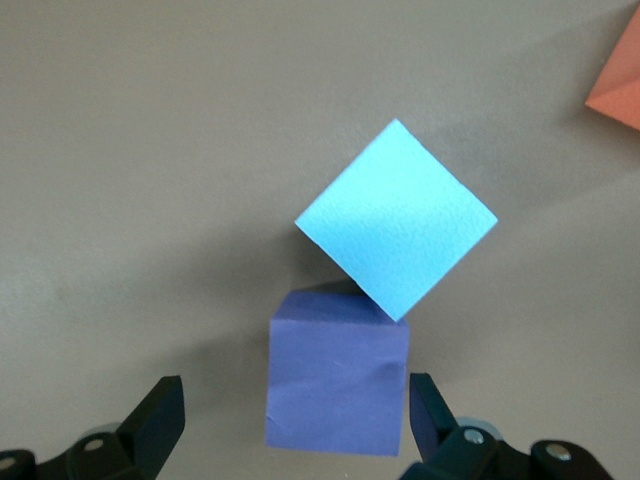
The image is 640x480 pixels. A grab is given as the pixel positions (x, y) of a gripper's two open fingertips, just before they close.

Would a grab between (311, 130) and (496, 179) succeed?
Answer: No

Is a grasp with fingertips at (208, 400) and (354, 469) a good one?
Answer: No

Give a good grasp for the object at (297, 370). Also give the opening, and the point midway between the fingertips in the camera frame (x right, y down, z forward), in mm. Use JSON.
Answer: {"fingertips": [[284, 215], [444, 283]], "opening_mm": 84, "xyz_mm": [20, 4, 187]}

